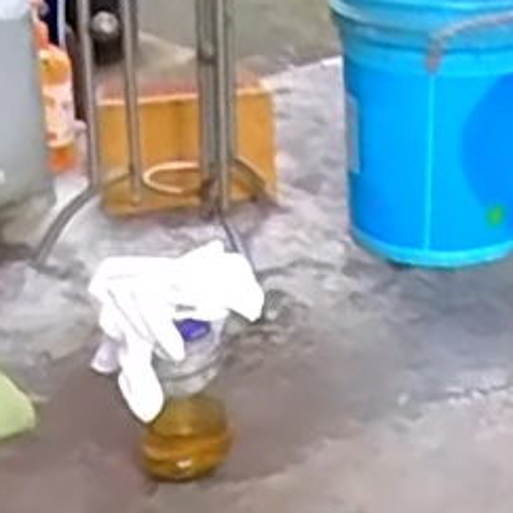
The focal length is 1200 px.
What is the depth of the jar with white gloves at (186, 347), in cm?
115.7
